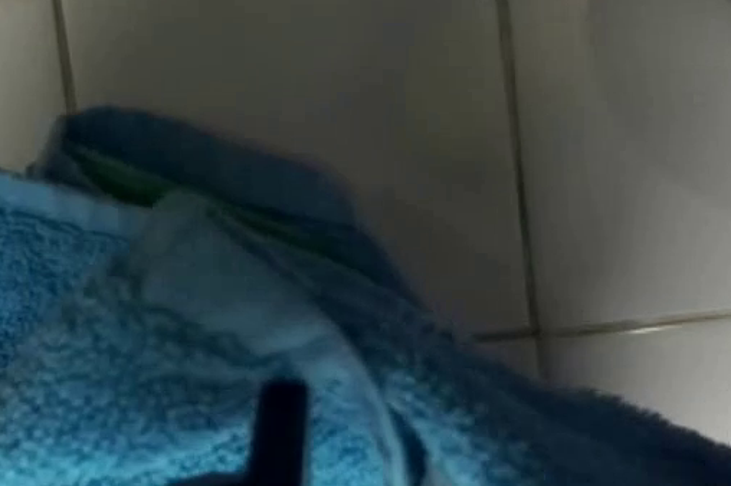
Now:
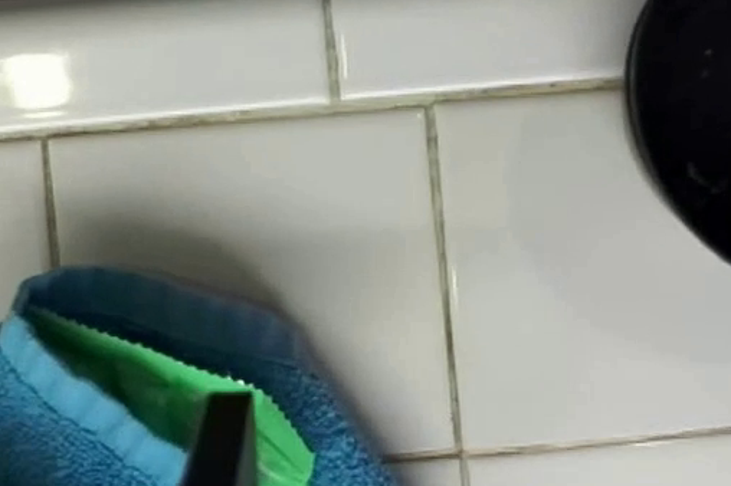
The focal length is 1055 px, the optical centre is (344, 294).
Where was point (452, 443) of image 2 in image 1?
[527, 320]
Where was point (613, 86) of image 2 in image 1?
out of view
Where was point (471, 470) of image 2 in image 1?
[549, 350]
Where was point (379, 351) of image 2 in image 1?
[443, 219]
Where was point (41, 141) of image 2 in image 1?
out of view
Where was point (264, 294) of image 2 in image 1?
[311, 157]
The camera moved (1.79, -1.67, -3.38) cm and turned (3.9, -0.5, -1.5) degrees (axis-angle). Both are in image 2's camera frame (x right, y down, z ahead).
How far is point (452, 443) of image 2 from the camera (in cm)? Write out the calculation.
Match in image 1: (527, 320)
Lens distortion: small
Corrected for the turn = (527, 320) rotated by (-3.9, 0.5, 1.5) degrees = (536, 397)
Shift in x = 536 - 452 = 84 px
Pixels from centre = 536 - 344 = 192 px
Depth = (focal length × move right - pixels from centre × move ahead) / shift = (1055 × 1.79 - 192 × (-3.38)) / 84 = (1888.45 - (-648.96)) / 84 = 2537.41 / 84 = 30.2 cm
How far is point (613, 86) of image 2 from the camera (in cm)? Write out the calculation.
Match in image 1: out of view, so can't triangulate
Depth ≈ 30.2 cm
